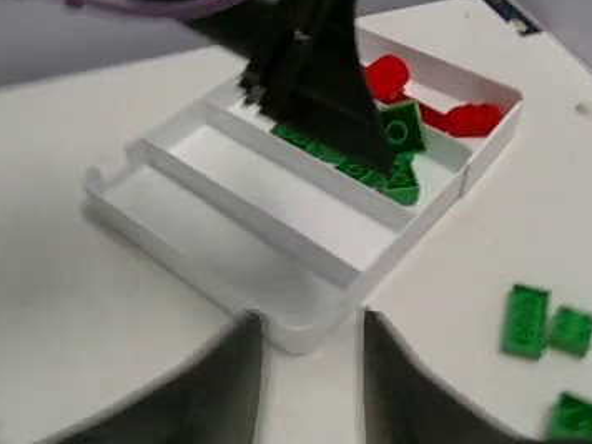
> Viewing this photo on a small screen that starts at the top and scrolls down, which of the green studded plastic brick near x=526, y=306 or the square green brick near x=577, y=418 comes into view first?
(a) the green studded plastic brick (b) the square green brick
(a) the green studded plastic brick
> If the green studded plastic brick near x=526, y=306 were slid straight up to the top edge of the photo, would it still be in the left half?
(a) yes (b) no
(b) no
